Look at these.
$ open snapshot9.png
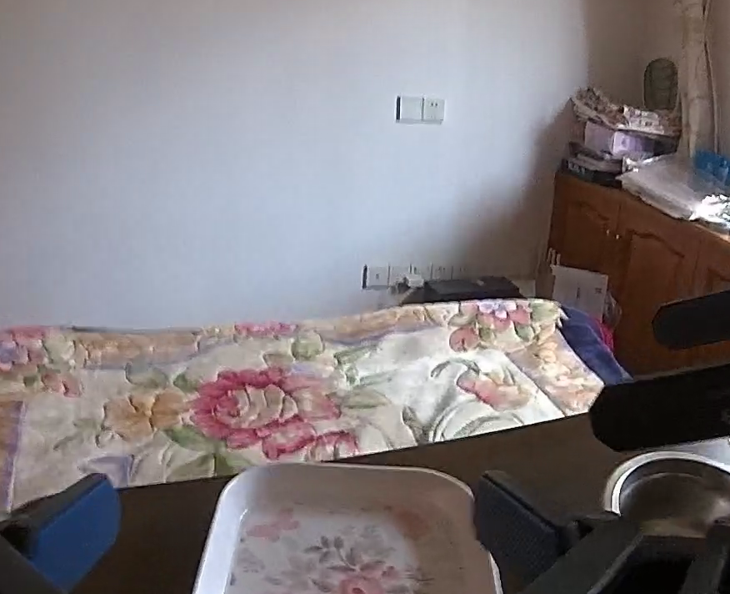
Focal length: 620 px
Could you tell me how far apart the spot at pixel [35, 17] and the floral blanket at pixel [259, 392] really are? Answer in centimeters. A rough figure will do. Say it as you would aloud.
one hundred thirty centimetres
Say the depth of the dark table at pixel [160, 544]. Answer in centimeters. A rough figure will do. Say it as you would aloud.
thirty centimetres
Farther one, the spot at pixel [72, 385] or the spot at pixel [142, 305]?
the spot at pixel [142, 305]
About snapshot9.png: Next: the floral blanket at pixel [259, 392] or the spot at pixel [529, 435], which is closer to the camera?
the spot at pixel [529, 435]
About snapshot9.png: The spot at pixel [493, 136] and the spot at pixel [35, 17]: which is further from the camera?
the spot at pixel [493, 136]
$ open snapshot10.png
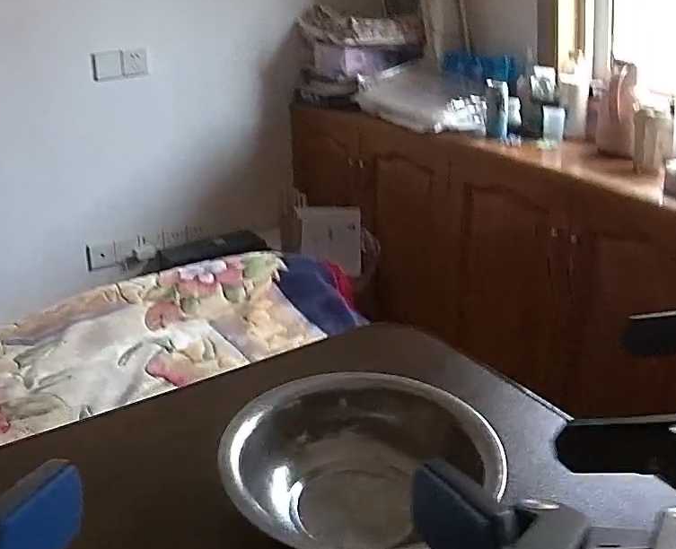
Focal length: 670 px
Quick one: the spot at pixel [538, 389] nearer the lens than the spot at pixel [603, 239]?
no
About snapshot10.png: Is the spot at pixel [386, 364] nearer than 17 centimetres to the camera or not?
no
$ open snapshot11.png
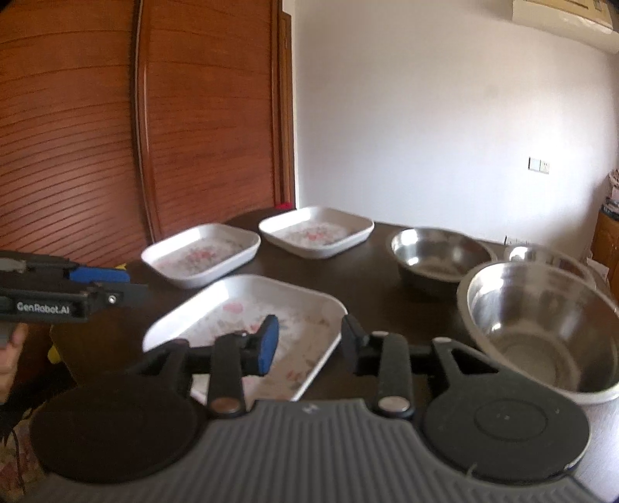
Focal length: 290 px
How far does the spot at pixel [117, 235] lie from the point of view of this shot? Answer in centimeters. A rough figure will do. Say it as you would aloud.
sixty-nine centimetres
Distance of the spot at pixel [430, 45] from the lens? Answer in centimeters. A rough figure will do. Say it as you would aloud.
one hundred forty-two centimetres
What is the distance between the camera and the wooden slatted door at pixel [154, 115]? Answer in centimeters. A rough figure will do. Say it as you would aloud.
sixty-eight centimetres
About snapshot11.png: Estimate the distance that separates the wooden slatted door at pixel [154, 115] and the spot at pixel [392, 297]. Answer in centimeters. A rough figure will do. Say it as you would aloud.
eighty-two centimetres
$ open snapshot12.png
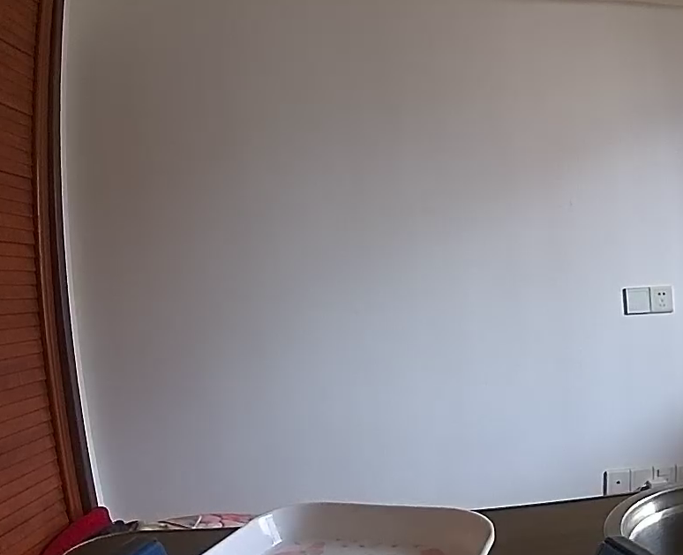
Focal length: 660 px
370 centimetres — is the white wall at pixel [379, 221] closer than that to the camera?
yes
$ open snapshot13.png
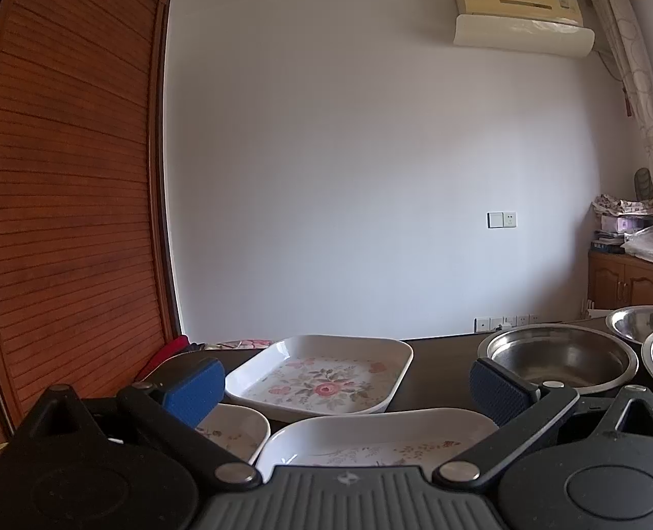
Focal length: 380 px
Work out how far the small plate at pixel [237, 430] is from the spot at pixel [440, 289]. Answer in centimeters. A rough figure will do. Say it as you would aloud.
one hundred eighty-two centimetres
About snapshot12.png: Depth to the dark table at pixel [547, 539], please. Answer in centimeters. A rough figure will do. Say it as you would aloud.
thirty-two centimetres
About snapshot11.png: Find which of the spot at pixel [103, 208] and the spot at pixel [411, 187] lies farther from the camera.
the spot at pixel [411, 187]
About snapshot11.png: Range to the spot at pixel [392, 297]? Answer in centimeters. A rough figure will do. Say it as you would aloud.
twenty-eight centimetres
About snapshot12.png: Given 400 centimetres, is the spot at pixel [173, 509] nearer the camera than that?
yes
